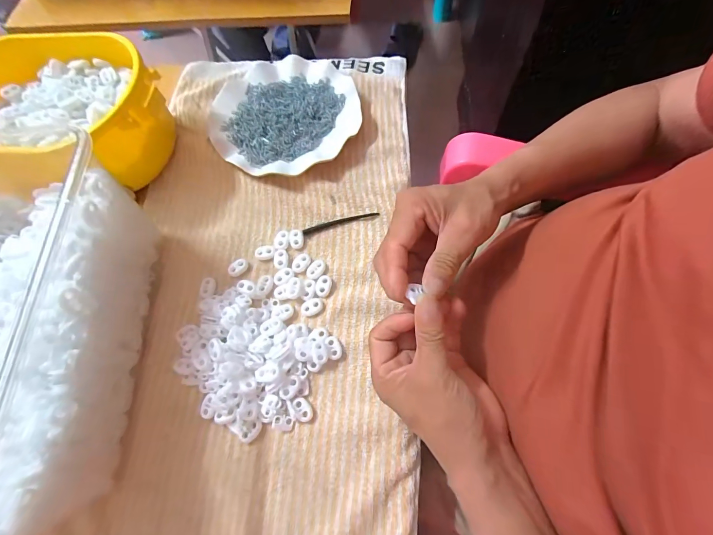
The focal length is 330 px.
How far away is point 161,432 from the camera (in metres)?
0.32

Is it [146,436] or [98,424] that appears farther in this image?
[146,436]

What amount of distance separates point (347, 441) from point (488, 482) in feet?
0.39

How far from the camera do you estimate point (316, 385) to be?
0.31m

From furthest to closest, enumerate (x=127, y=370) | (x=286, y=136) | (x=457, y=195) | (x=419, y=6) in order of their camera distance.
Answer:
(x=419, y=6) → (x=286, y=136) → (x=127, y=370) → (x=457, y=195)

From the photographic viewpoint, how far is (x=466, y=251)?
0.25 metres

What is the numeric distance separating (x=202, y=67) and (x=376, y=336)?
0.47 meters

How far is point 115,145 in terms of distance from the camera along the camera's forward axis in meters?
0.34

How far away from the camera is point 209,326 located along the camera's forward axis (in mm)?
329

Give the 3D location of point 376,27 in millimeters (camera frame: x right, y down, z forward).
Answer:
(75, -887, 1238)

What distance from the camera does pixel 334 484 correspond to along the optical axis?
0.923 feet

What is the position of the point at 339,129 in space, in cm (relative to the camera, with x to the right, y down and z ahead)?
(-2.1, -16.8, 40.7)

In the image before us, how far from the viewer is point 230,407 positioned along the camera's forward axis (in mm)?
300

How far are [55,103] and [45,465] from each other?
374mm

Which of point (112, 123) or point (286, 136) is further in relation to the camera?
point (286, 136)

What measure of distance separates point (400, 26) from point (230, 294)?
52.20 inches

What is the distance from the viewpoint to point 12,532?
0.20 metres

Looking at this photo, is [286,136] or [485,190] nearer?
[485,190]

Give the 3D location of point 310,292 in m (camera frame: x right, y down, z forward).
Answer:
(-0.047, 0.026, 0.342)

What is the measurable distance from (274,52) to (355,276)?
0.90m

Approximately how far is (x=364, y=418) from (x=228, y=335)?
5.88 inches

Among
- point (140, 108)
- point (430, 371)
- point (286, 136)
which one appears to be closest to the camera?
point (430, 371)

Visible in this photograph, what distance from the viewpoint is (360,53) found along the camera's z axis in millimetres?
1264
